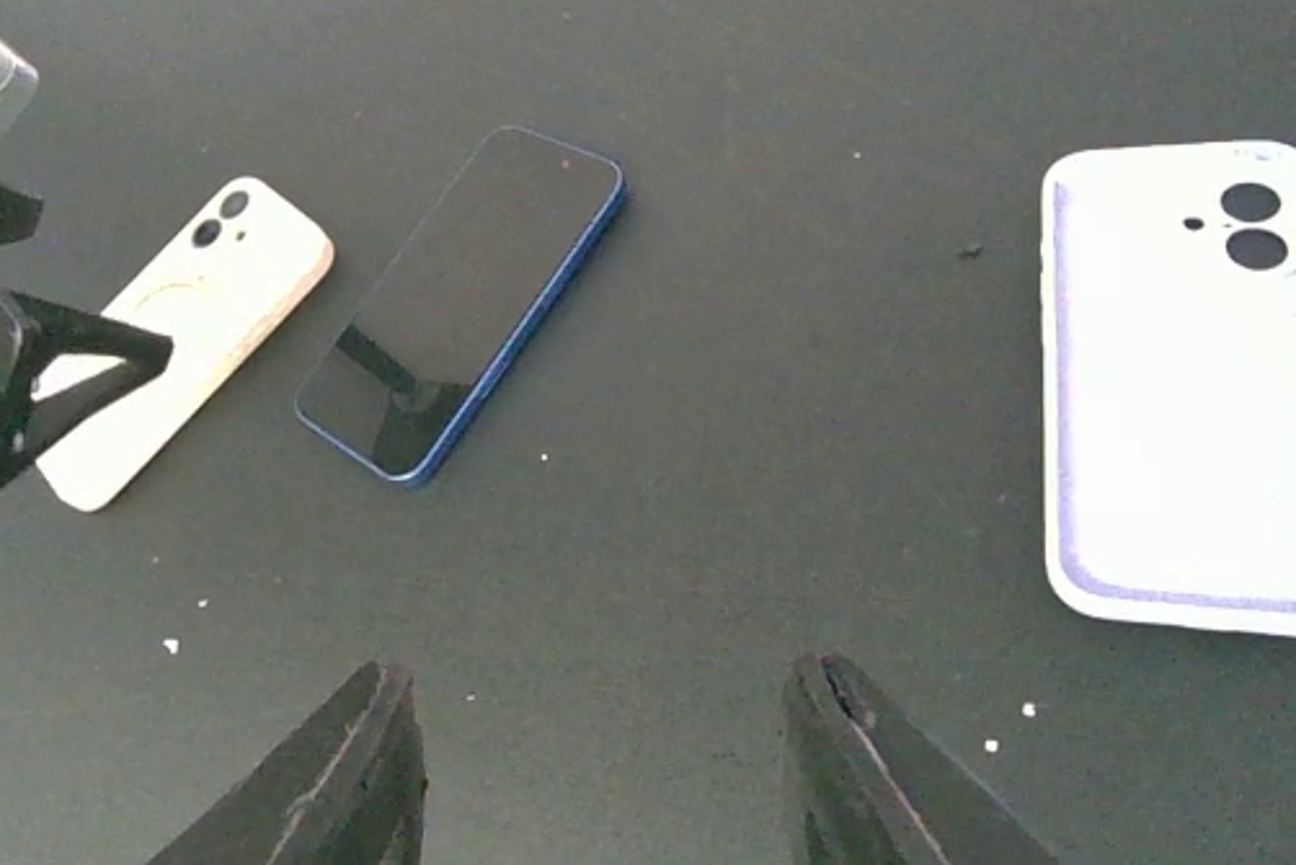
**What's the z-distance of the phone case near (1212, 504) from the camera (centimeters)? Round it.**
It's roughly 27 cm from the lens.

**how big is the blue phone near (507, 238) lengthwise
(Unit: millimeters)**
Estimated 147 mm.

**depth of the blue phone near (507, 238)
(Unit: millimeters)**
Roughly 393 mm from the viewpoint.

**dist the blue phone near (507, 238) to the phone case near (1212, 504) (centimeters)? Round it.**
The distance is about 25 cm.

